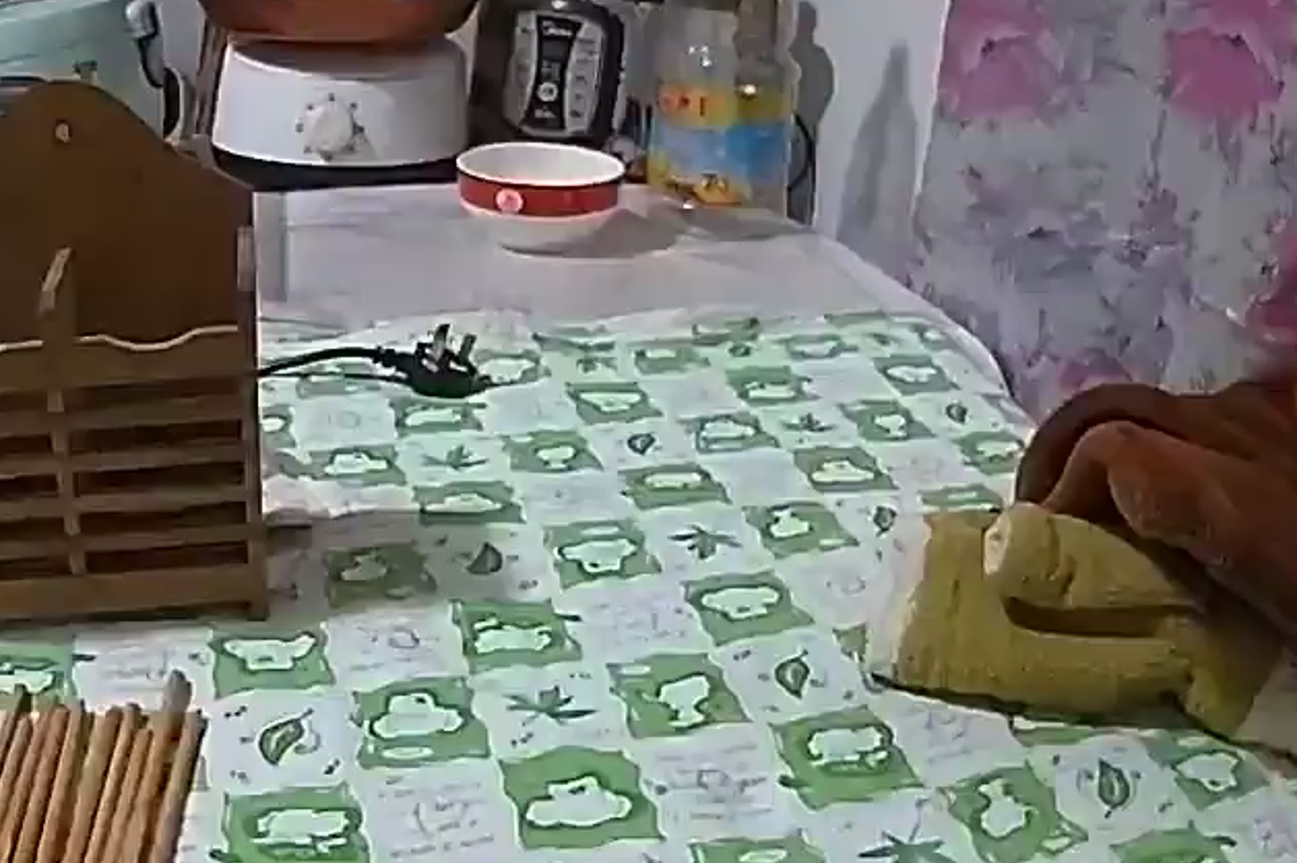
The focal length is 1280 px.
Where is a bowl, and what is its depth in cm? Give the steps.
Position in the image: (542, 195)
Edge pixels: (461, 196), (618, 196)
Apparent span = 618 - 461 = 157 px
Real span ≈ 10.9 cm
Depth = focal length × real span / apparent span = 1280 × 10.9 / 157 = 88.9 cm
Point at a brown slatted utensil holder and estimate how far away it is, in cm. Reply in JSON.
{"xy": [60, 316], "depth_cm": 41.1}
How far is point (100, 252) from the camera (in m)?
0.449
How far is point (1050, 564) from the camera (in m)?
0.435
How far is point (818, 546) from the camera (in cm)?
54.6
